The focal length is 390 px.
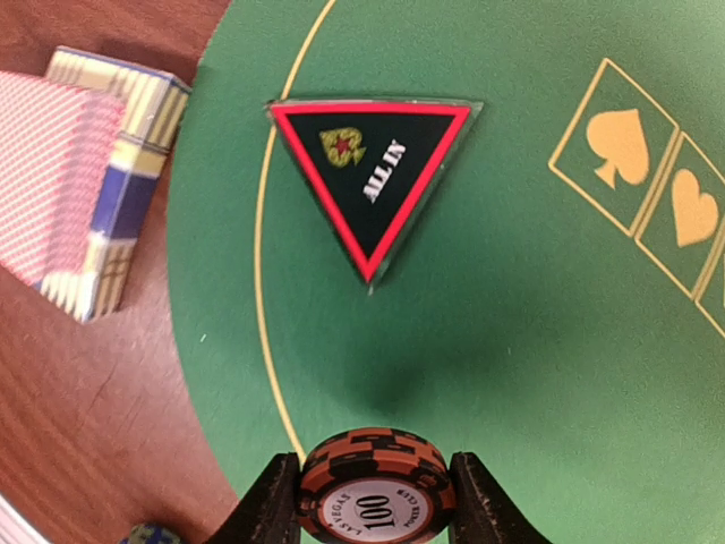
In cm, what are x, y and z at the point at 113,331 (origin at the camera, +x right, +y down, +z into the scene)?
(-10.3, 2.5, 13.1)

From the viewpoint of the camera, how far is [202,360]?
128 millimetres

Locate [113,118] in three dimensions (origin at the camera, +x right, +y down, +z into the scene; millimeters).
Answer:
(-81, -48, 98)

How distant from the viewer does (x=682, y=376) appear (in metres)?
0.124

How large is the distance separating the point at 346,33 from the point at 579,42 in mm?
87

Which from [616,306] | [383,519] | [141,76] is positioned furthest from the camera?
[616,306]

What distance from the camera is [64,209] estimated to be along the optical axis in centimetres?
9.3

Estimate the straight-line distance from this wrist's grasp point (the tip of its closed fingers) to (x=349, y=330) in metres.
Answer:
0.048

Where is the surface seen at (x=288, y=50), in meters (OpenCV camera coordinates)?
(-0.028, -0.076, 0.116)

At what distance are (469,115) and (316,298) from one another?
7.5cm

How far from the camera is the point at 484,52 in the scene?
0.114 m

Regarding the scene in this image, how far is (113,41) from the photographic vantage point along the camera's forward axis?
11.8 cm

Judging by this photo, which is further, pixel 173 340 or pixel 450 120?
pixel 173 340

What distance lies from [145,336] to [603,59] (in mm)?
206

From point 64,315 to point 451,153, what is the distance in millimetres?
168

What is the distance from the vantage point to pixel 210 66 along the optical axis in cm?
11.7

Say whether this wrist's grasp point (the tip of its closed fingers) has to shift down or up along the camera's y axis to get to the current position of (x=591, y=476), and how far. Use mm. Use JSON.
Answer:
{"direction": "down", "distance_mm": 34}

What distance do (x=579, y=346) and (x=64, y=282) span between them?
188 millimetres

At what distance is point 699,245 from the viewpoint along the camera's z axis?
0.388 ft

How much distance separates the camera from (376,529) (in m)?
0.079

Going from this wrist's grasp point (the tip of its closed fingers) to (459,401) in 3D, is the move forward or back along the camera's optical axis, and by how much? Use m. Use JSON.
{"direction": "forward", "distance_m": 0.035}

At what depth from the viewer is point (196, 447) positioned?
5.28 inches

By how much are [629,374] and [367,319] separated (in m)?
0.107

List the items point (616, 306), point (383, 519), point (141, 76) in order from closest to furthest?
1. point (383, 519)
2. point (141, 76)
3. point (616, 306)

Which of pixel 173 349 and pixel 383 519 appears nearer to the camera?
pixel 383 519

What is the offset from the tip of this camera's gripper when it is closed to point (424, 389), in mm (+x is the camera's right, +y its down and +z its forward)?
(18, -14, 34)

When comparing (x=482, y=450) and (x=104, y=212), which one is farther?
(x=482, y=450)
